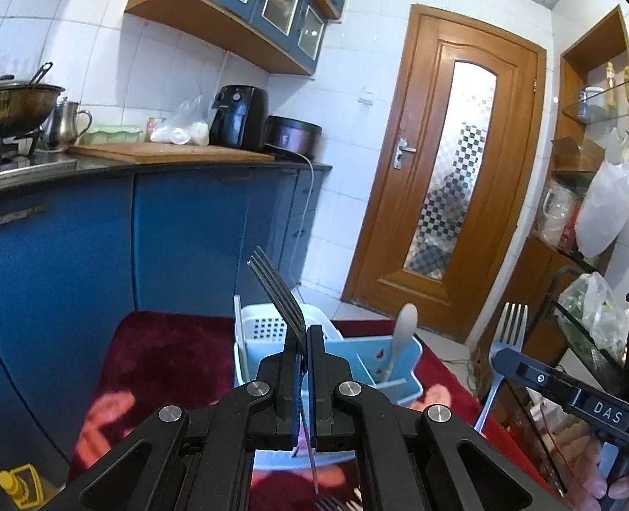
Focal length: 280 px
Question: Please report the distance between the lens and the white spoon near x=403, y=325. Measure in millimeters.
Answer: 283 mm

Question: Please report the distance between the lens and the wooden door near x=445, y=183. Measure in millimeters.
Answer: 1404 mm

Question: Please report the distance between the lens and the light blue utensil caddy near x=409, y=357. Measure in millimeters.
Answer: 291 mm

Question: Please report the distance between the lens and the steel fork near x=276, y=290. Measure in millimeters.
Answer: 109 mm

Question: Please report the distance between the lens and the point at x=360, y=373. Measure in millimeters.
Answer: 270 mm

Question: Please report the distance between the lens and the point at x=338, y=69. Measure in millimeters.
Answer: 1401 mm

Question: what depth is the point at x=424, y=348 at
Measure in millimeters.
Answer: 515 mm

